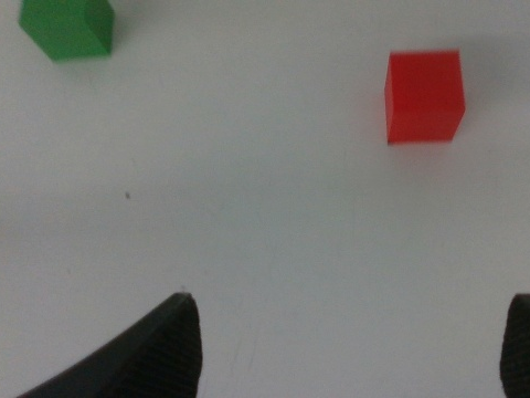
Q: The green cube at column 66, row 25 doesn't move. Which direction in the frame, up or down, does the red cube at column 425, row 104 have to travel to reach it?
A: up
Q: Relative to the green cube at column 66, row 25, is the red cube at column 425, row 104 on the left or the right in the image?
A: right
